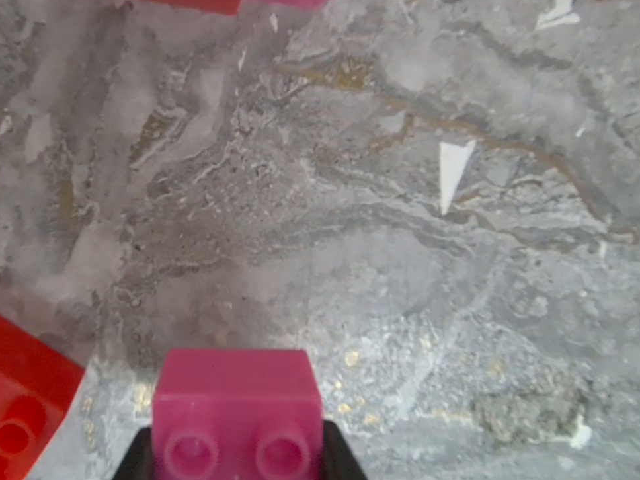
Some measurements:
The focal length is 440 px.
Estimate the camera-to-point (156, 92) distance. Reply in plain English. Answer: 4.0 inches.
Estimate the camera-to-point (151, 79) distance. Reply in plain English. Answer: 4.0 inches.
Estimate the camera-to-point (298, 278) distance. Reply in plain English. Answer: 4.9 inches.
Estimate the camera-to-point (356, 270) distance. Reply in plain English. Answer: 5.0 inches.
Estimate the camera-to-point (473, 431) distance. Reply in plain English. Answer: 6.0 inches.
